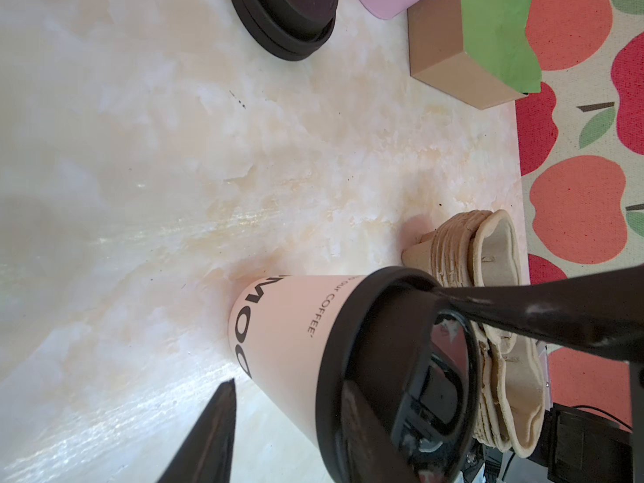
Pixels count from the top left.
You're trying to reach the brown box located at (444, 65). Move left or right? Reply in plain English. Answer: Relative to the end effector, the brown box located at (444, 65) falls on the right.
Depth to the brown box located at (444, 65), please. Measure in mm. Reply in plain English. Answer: Measured from the camera, the brown box located at (444, 65) is 318 millimeters away.
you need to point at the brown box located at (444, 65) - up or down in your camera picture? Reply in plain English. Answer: To point right at the brown box located at (444, 65), the image-frame shift for the gripper is up.
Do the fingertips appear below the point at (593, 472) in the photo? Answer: No.
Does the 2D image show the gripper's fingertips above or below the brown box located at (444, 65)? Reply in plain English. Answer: The gripper's fingertips appear below the brown box located at (444, 65) in the 2D image.
